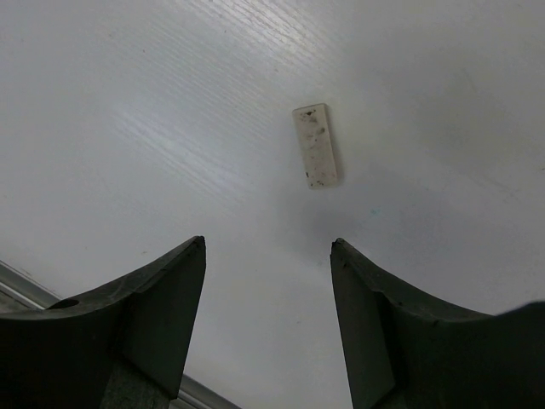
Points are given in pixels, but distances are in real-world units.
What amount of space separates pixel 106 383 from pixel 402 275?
22.3 centimetres

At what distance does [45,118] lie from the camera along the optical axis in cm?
25.4

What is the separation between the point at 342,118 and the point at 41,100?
22.5 cm

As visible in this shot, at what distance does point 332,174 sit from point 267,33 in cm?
9.6

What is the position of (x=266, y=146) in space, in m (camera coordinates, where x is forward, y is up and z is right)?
(0.232, 0.038, -0.010)

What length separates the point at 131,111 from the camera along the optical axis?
0.786 ft

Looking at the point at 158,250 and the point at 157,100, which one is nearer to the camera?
the point at 157,100

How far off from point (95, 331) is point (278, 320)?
242mm

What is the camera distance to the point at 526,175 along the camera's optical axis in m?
0.208

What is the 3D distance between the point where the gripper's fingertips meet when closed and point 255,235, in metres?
0.113

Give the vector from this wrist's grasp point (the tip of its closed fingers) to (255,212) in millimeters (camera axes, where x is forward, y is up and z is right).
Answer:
(104, 11, -12)

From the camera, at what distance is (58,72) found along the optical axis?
23.8 centimetres

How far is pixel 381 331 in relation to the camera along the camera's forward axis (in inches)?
2.89

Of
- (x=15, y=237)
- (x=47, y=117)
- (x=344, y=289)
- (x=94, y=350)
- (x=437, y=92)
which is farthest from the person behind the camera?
(x=15, y=237)

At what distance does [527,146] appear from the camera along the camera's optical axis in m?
0.202

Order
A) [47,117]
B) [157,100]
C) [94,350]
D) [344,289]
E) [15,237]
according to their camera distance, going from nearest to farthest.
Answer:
1. [94,350]
2. [344,289]
3. [157,100]
4. [47,117]
5. [15,237]

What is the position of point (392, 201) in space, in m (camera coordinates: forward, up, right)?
(0.230, 0.000, 0.077)

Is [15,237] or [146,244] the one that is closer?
[146,244]

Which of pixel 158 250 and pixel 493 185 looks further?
pixel 158 250

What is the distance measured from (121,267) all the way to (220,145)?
0.154 metres

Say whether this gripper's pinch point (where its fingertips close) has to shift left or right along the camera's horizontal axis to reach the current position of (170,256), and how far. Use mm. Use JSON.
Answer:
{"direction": "left", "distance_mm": 32}

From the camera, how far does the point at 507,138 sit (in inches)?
7.96

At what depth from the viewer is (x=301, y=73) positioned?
20.9 centimetres

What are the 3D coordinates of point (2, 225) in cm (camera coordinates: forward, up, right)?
(30.6, -2.2, -25.8)

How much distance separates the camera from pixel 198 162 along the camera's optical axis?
0.805 feet

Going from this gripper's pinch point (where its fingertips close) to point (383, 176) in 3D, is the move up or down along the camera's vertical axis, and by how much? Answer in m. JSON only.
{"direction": "up", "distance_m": 0.036}

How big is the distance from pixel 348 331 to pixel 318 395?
25.3 cm
